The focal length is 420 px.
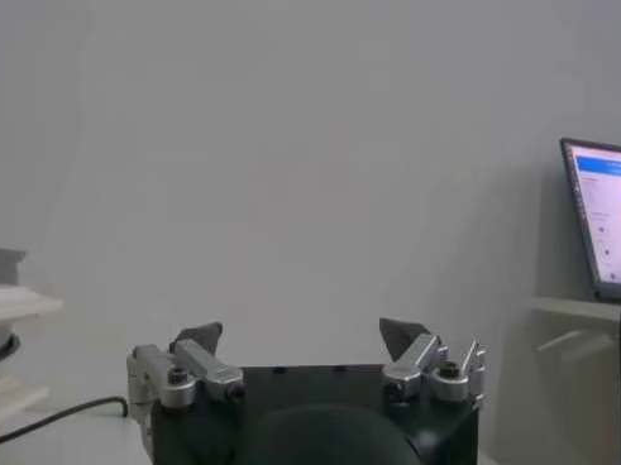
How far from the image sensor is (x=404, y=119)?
2.265ft

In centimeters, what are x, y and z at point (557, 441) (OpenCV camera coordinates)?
(40.8, 34.7, 69.8)

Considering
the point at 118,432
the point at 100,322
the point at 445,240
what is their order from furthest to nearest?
the point at 445,240, the point at 100,322, the point at 118,432

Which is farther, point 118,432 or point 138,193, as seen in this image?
point 138,193

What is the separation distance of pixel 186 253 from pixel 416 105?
17.30 inches

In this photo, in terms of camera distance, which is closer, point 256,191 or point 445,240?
point 256,191

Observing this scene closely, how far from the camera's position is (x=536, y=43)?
763 mm

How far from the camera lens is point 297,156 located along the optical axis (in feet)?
2.113

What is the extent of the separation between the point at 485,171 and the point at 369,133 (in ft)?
0.695

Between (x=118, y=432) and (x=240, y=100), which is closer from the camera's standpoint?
(x=118, y=432)

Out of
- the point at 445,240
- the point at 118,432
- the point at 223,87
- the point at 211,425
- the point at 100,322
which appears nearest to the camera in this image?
the point at 211,425

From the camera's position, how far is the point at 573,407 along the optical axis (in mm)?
714

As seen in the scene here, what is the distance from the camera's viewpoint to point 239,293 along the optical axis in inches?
23.86

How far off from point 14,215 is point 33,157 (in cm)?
8.5

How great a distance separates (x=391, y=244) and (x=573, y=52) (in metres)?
0.507

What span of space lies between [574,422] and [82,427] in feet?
2.506

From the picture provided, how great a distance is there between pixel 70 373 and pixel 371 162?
0.536 meters

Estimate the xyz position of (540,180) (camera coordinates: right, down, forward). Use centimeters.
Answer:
(40.1, -9.1, 74.4)

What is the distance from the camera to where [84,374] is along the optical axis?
1.807 feet

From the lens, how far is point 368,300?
65.1 cm

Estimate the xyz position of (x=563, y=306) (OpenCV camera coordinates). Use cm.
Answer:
(36.0, 10.6, 60.5)

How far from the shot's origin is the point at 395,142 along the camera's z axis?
0.683 metres

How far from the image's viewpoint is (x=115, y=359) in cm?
56.1
